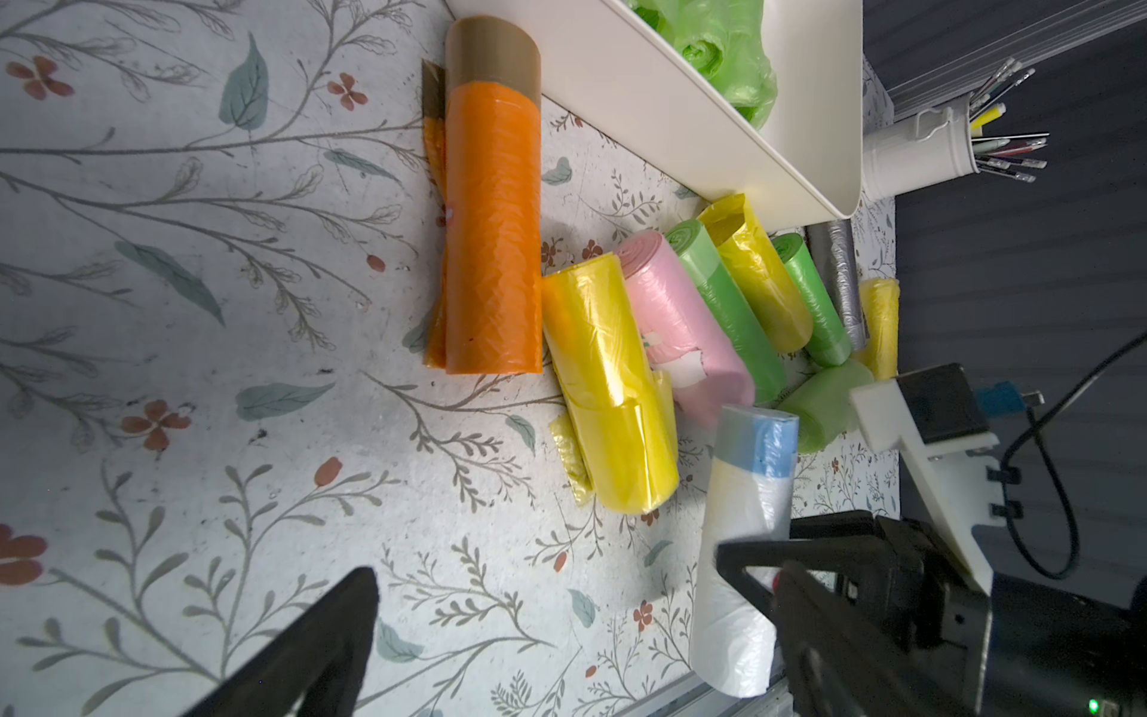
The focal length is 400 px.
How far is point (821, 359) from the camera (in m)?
0.42
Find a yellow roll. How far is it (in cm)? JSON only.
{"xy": [742, 242], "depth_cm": 28.0}
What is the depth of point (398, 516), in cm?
17.8
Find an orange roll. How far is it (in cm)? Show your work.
Pixel: (491, 302)
Endpoints: (448, 195), (539, 195)
Size in pixels = 539 - 448 = 91 px
Real size ~ 4.0 cm
Distance = focal length * real size / size in pixels = 400 * 4.0 / 91 = 17.6 cm
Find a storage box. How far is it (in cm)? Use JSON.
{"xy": [615, 73], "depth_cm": 20.5}
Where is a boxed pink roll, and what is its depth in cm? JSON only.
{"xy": [687, 342], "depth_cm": 23.9}
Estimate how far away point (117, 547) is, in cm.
12.7
